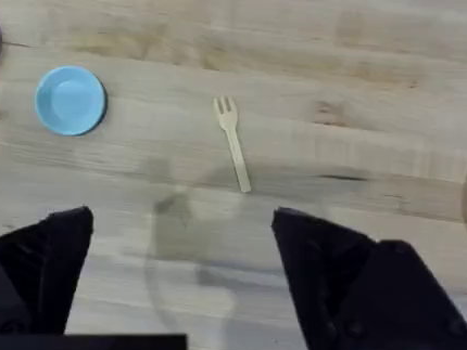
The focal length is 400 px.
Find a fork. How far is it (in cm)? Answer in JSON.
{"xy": [232, 141], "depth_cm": 45.8}
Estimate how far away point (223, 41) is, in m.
0.461
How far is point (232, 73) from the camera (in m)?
0.461
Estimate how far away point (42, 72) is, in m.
0.461
